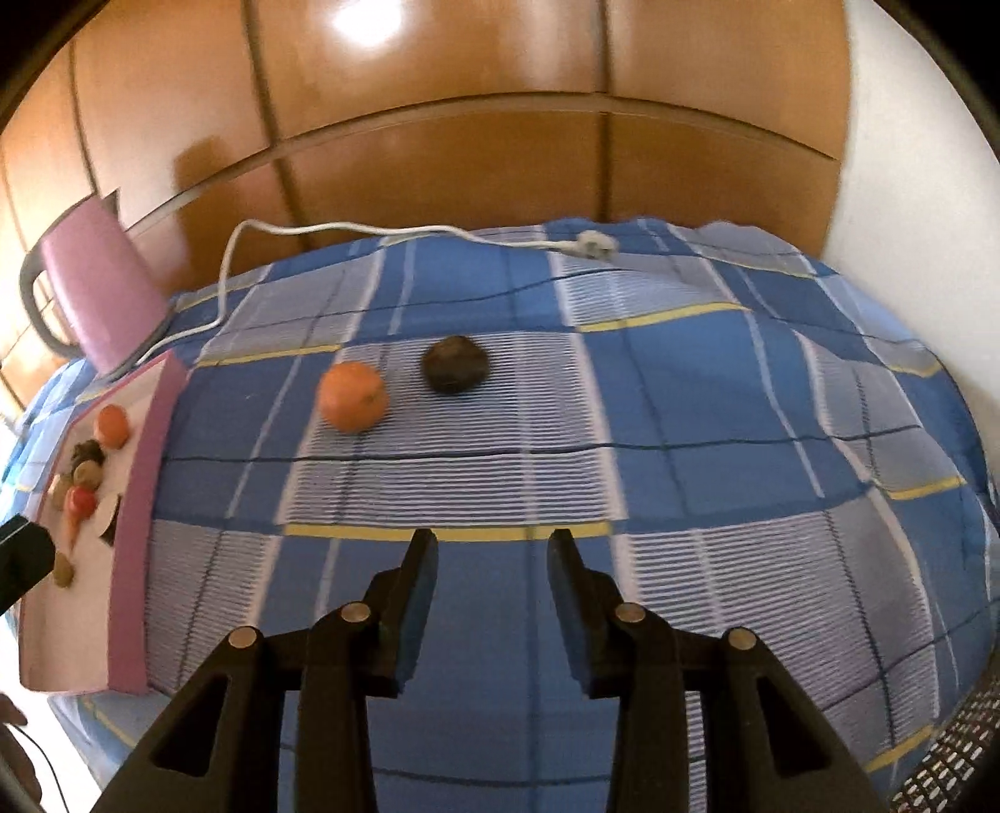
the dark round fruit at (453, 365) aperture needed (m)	0.038
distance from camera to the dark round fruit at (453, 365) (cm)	21.9
